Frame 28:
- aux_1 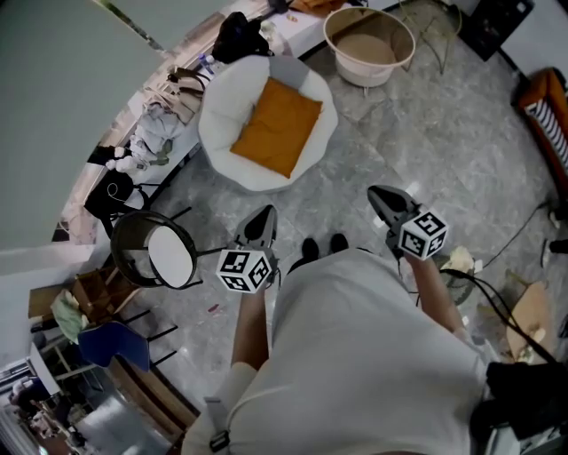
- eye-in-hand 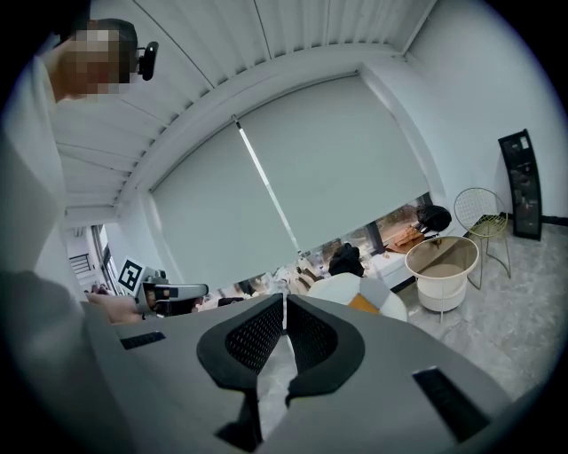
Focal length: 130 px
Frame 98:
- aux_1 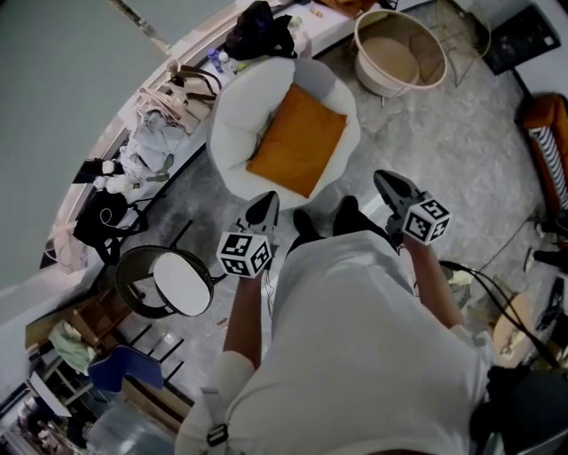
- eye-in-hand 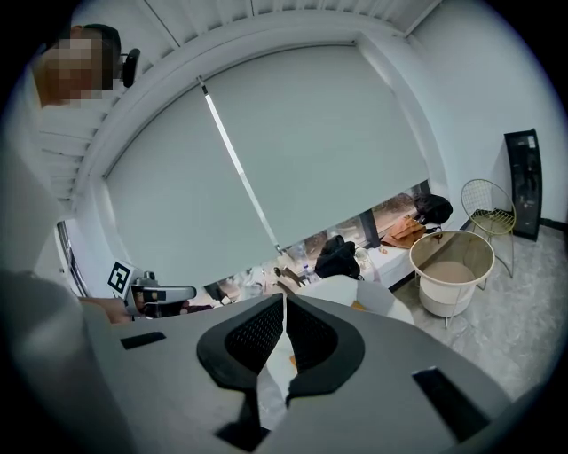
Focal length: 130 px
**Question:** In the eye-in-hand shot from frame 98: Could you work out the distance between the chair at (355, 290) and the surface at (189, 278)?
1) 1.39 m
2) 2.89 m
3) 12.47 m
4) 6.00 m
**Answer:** 1)

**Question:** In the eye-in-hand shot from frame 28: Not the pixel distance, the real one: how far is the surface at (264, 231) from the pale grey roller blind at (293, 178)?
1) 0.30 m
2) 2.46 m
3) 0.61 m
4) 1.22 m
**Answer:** 3)

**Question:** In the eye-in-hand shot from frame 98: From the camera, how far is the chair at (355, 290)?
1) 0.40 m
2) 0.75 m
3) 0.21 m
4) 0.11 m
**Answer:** 2)

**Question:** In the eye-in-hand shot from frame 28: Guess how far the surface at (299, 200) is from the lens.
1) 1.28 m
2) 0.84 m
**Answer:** 1)

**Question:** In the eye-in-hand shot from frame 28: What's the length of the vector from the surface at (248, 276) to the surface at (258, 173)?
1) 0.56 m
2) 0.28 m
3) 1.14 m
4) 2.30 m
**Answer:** 3)

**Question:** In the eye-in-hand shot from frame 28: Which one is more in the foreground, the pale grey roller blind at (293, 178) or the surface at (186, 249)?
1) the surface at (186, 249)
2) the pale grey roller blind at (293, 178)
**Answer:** 2)

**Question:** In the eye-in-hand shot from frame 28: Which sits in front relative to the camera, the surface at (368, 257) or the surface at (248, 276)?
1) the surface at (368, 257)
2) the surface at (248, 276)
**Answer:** 1)

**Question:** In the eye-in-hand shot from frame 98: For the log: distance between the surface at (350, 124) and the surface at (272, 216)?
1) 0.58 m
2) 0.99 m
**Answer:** 2)

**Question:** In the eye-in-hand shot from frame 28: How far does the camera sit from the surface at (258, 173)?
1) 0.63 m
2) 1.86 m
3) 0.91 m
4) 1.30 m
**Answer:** 4)

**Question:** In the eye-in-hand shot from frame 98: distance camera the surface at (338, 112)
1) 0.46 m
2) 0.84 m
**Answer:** 2)

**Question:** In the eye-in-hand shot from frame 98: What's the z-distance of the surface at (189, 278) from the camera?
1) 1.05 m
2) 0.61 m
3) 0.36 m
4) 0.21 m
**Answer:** 1)

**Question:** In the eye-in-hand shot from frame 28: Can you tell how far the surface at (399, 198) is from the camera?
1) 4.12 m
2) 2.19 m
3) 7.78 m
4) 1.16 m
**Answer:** 4)

